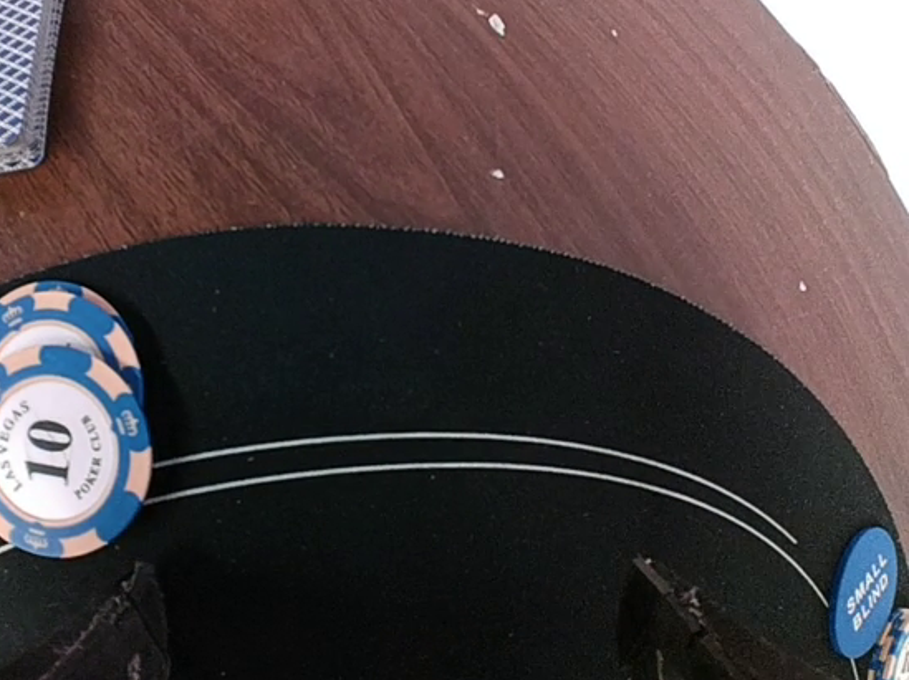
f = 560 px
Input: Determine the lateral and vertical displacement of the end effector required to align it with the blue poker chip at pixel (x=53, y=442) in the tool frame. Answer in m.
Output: 0.063 m left / 0.029 m up.
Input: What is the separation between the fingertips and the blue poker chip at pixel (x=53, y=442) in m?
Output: 0.069 m.
